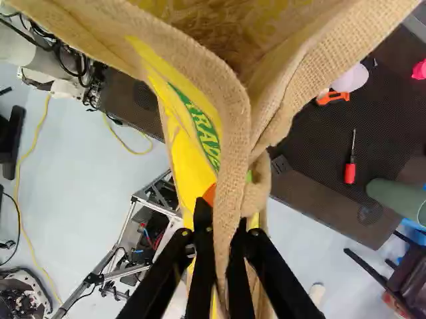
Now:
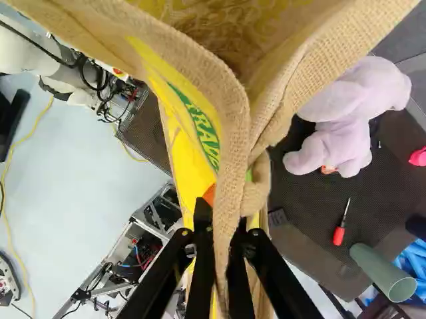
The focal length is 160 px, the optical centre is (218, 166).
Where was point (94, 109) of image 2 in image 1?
[80, 99]
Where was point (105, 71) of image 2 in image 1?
[82, 56]
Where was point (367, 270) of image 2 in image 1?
[388, 203]
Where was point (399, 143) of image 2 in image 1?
[396, 57]
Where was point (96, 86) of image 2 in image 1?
[76, 72]
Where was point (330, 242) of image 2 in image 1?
[341, 182]
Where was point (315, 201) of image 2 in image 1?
[317, 140]
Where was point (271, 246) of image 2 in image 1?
on the gripper
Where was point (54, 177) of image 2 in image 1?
[62, 185]
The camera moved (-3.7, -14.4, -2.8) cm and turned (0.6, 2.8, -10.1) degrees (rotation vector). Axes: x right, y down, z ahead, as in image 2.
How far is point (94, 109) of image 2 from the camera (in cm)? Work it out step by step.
Match in image 1: (80, 99)
Lens distortion: small
Without the rotation = (80, 99) rotated by (-0.6, -2.8, 10.1) degrees = (81, 73)
Disparity in y = 73 − 109 = -36 px
Pixels from centre = 73 − 166 = -93 px
Depth = (focal length × move down − pixels from centre × move ahead) / disparity = (160 × (-14.4) − (-93) × (-2.8)) / (-36) = (-2304 − 260.4) / (-36) = -2564.4 / (-36) = 71.2 cm
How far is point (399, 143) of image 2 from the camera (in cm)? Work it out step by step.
Match in image 1: (396, 57)
Lens distortion: too large to triangulate
Estimated depth ≈ 49.5 cm
